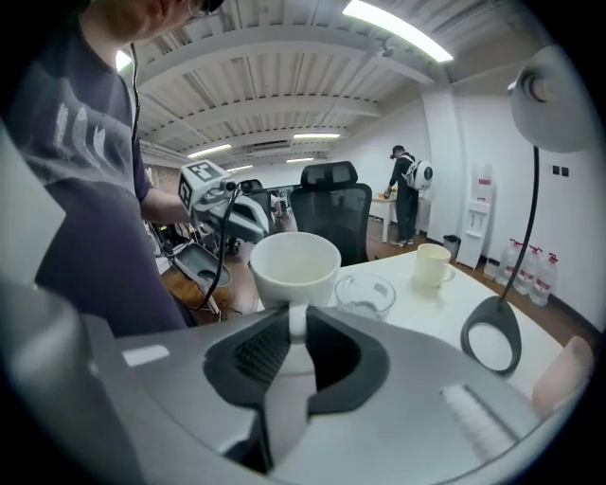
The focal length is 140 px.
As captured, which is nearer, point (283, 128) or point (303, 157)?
point (283, 128)

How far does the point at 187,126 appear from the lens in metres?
2.01

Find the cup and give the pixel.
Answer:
(294, 269)

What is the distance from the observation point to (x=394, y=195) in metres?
2.45

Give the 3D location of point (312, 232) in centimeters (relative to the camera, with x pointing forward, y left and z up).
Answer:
(92.4, -7.4, 3.5)

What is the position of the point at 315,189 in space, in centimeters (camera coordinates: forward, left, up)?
(87.4, -9.0, 30.4)

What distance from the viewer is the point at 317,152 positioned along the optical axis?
466.0 centimetres

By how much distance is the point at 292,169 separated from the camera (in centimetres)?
470.8

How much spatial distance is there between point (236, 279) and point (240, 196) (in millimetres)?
1873

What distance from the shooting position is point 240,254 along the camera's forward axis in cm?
261.9

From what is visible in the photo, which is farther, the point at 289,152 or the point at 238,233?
the point at 289,152

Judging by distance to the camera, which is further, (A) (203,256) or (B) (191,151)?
(B) (191,151)

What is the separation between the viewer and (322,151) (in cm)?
463.3

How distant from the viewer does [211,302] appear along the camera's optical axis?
1141 millimetres

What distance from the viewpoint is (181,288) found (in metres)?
1.60

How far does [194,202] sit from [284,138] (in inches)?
187.05

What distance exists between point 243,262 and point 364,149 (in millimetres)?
4092

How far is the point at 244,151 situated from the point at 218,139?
95.2cm
